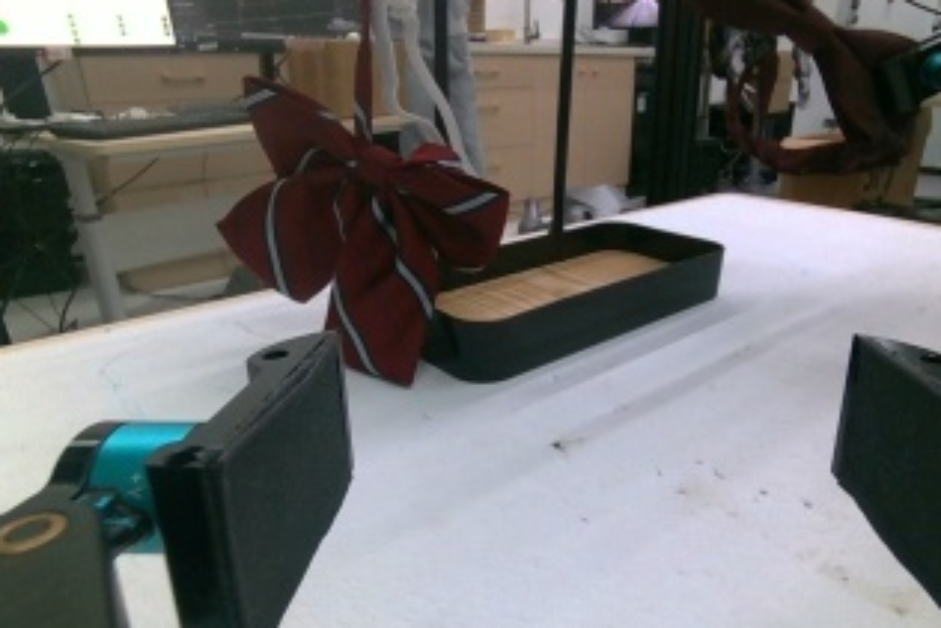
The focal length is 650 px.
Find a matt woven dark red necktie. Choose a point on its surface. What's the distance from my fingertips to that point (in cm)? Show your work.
Where the fingertips would meet: pixel (585, 382), depth: about 11.4 cm
Matt woven dark red necktie: pixel (361, 212), depth: about 29.7 cm
Ahead = object depth - fingertip depth = 29.7 - 11.4 = 18.3 cm
Right of the fingertips: about -8.7 cm
Down from the fingertips: about -6.6 cm
Total distance = sqrt(ahead^2 + right^2 + down^2) = sqrt(18.3^2 + (-8.7)^2 + (-6.6)^2) = 21.3 cm
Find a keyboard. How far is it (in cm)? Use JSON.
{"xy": [189, 117], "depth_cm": 142.4}
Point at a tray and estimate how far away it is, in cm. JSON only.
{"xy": [540, 316], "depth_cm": 30.1}
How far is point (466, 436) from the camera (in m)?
0.255
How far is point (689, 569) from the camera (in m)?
0.187
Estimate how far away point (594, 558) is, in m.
0.192
